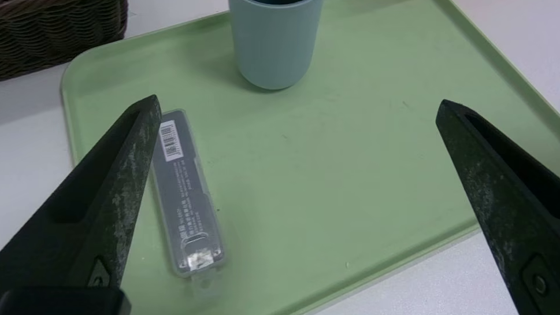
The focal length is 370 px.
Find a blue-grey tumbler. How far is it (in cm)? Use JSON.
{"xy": [275, 14], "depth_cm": 24.0}
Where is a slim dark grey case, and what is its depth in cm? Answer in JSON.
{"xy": [186, 194], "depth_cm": 26.4}
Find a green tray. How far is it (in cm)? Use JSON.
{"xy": [362, 182], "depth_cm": 28.8}
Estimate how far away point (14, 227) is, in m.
0.266
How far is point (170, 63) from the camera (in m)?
0.343
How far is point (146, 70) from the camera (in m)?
0.338
